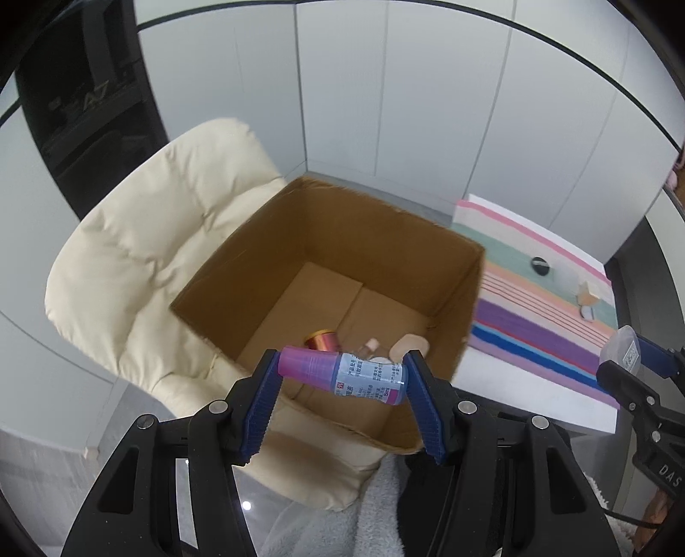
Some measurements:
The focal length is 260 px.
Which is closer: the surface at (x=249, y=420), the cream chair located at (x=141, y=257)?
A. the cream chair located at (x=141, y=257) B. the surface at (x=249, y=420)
B.
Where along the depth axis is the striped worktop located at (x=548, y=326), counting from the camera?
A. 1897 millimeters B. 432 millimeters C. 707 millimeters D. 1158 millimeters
B.
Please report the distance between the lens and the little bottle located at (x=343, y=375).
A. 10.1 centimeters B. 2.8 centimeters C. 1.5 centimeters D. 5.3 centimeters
A.
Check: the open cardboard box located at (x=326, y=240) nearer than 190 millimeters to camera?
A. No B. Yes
A.
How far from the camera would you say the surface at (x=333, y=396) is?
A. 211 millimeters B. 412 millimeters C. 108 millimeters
B.
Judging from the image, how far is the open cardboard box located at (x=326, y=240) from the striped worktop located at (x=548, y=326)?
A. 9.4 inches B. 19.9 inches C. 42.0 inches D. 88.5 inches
B.
